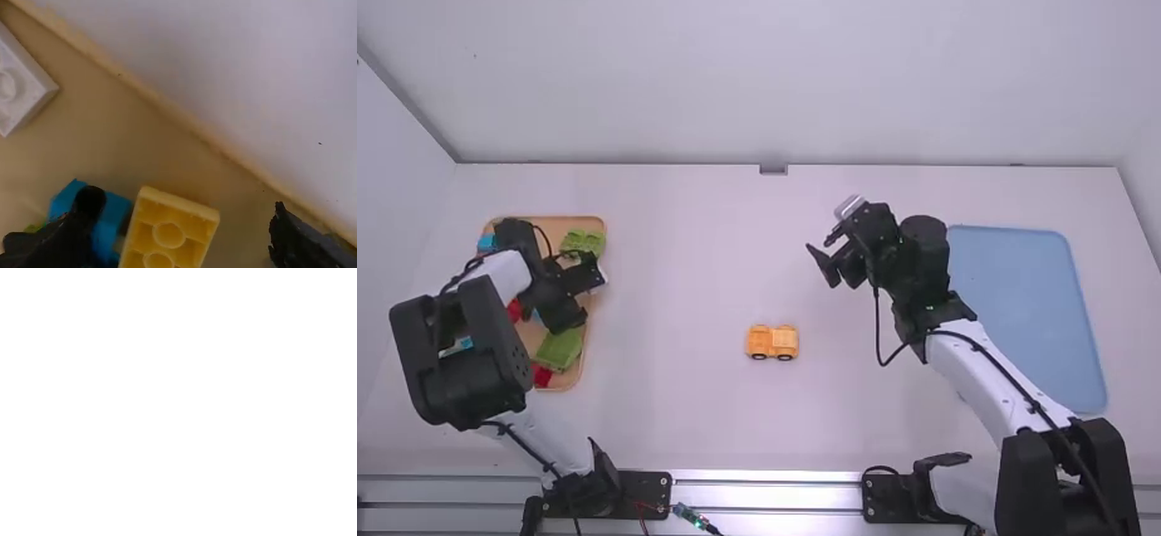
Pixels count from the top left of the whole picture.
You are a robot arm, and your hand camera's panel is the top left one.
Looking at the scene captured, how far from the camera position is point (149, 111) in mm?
107

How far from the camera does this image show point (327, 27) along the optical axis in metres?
0.09

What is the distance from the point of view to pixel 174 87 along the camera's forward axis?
10.4 cm

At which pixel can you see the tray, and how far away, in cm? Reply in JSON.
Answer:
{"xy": [125, 152], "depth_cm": 11.6}

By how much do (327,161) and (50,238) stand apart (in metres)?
0.11

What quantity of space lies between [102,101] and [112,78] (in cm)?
1.2

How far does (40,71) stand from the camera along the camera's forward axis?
103 mm

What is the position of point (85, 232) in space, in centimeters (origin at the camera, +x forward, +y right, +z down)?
(9.7, -3.7, 3.9)

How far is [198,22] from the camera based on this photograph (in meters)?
0.10

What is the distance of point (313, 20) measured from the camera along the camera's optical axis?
0.293 feet

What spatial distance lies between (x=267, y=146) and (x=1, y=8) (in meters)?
0.12

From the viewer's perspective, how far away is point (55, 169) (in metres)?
0.12

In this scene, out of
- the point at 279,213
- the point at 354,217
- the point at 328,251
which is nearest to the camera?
the point at 328,251

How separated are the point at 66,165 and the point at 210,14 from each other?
0.10 metres

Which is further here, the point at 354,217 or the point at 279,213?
the point at 354,217

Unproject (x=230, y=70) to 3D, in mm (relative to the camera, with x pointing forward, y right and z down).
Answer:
(99, 21, -25)

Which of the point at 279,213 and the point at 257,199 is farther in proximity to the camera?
the point at 257,199

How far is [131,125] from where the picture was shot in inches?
4.36
